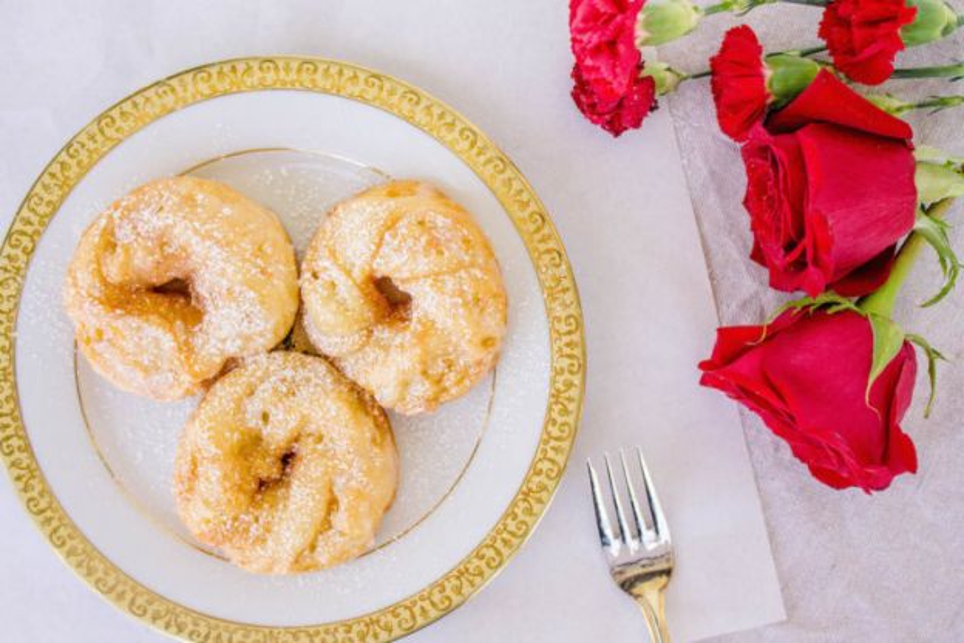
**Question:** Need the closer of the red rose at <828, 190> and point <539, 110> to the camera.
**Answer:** the red rose at <828, 190>

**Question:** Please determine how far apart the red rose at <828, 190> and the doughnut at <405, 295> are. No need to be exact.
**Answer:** around 17 centimeters

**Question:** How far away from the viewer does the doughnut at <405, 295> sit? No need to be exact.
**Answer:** around 55 centimeters

